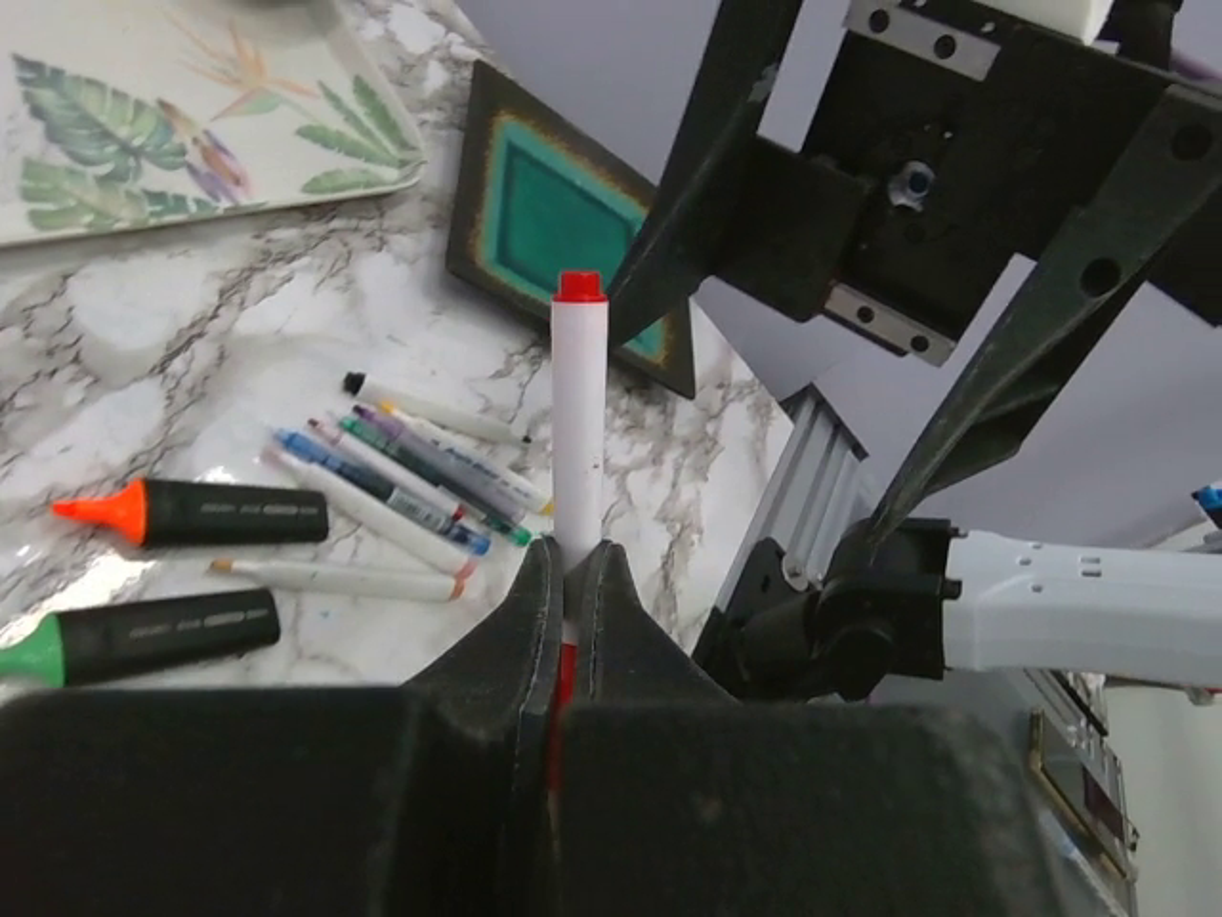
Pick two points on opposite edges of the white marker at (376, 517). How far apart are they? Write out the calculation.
True span ≈ 10.8 cm
Opposite edges: (268, 453), (470, 573)
Span in the image = √((470 - 268)² + (573 - 453)²) = 235 px
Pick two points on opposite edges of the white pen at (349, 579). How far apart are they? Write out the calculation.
True span ≈ 11.1 cm
Opposite edges: (210, 567), (463, 590)
Span in the image = √((463 - 210)² + (590 - 567)²) = 254 px
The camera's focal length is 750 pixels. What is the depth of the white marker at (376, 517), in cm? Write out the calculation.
Distance = focal length · true span / span in the image = 750 · 10.8 / 235 = 34.5 cm
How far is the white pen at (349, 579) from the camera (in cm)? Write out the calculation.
Distance = focal length · true span / span in the image = 750 · 11.1 / 254 = 32.8 cm
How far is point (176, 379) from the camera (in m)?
0.321
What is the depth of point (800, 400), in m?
0.707
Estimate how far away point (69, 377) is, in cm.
29.3
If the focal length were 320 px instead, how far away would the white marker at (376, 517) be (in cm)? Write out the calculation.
Distance = focal length · true span / span in the image = 320 · 10.8 / 235 = 14.7 cm
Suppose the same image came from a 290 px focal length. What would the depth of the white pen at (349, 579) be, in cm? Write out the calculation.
Distance = focal length · true span / span in the image = 290 · 11.1 / 254 = 12.7 cm
